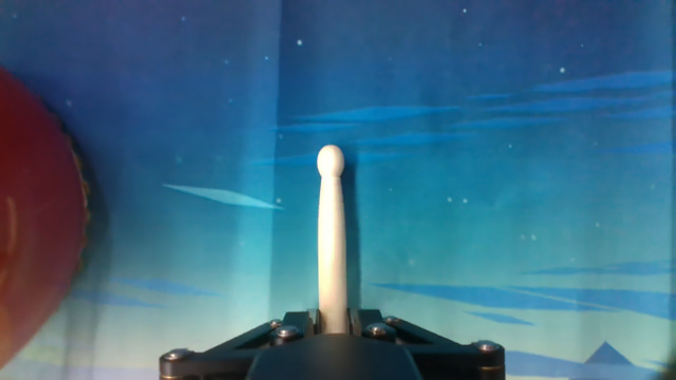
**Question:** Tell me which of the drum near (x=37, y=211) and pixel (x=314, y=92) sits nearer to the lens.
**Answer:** drum near (x=37, y=211)

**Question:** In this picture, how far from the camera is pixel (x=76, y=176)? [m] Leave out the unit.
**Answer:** 0.24

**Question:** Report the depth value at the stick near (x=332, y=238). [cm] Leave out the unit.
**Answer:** 23

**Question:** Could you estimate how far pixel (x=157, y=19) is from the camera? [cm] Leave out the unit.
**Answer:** 27

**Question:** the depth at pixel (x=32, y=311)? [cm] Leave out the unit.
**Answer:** 22

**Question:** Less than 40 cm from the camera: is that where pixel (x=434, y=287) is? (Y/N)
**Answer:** Y

